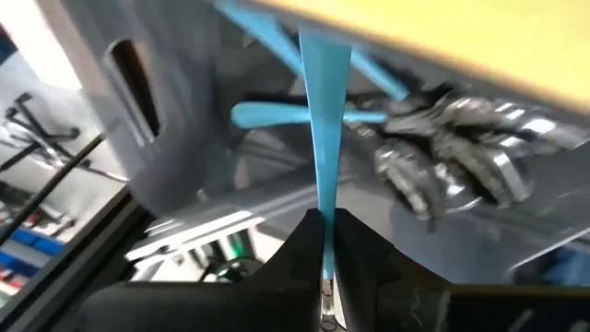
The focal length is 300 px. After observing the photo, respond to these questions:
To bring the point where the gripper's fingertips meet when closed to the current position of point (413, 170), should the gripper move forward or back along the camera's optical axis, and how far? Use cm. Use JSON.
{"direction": "forward", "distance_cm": 6.7}

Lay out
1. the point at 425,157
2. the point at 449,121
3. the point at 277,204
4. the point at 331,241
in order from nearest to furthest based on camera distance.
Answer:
the point at 331,241
the point at 449,121
the point at 425,157
the point at 277,204

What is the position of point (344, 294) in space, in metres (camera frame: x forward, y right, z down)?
(0.084, 0.013, 0.036)

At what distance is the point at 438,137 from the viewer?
0.16 meters

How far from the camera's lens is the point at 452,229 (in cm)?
22.7

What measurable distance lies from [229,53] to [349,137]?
92mm

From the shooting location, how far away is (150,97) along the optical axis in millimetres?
166

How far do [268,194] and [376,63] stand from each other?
0.344 ft

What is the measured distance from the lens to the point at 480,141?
0.14 m

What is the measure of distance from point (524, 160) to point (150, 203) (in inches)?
8.66

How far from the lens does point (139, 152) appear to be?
0.574 feet

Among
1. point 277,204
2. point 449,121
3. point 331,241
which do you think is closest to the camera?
point 331,241

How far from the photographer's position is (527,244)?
8.21 inches

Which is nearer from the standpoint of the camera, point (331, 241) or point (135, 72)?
point (331, 241)

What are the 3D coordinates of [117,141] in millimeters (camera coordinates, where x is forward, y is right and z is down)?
(162, -99, -15)

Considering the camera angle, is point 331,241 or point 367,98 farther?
point 367,98

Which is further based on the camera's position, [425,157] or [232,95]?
[232,95]

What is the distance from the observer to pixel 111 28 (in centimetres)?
13.1

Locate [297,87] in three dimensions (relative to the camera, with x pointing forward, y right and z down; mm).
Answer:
(182, 0, -50)

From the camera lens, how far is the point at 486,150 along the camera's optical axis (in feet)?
0.48

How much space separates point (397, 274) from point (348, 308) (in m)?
0.03

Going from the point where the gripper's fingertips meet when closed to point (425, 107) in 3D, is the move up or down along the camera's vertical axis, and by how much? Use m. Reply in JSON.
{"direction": "up", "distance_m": 0.052}

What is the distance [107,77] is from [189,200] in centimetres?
9.3

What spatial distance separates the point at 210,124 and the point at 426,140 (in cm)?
14.5

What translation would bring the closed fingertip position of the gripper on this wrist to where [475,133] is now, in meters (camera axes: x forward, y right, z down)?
(0.035, 0.077, -0.037)

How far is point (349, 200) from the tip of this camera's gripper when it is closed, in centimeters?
12.8

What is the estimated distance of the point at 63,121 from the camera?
4.572 ft
